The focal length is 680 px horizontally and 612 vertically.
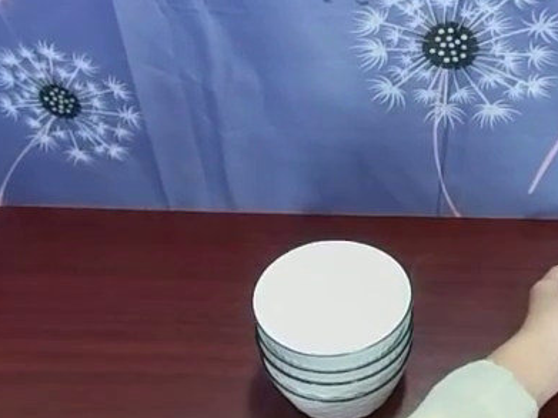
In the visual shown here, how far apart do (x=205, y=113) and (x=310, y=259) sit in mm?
228

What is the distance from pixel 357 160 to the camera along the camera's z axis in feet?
2.189

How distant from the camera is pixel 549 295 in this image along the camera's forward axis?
499 millimetres

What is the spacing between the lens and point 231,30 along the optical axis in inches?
22.98

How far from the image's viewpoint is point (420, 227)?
0.722 metres

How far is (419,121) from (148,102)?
0.254 meters

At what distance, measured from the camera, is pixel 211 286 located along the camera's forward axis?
68.8 cm

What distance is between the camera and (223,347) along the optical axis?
620mm

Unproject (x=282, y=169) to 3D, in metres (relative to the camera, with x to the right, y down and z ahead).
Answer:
(0.005, -0.044, 0.694)

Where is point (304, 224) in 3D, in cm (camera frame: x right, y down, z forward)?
(2.9, 1.9, 74.4)

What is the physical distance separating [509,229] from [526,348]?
280 millimetres

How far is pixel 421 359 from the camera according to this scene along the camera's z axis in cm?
57.0

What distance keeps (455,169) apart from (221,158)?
234 millimetres

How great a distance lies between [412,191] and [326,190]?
9.0 centimetres

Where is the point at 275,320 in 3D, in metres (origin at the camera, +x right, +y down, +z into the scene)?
(0.000, 0.083, 0.474)

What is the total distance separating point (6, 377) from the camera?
61.6 cm

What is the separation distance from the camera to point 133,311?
0.675 m
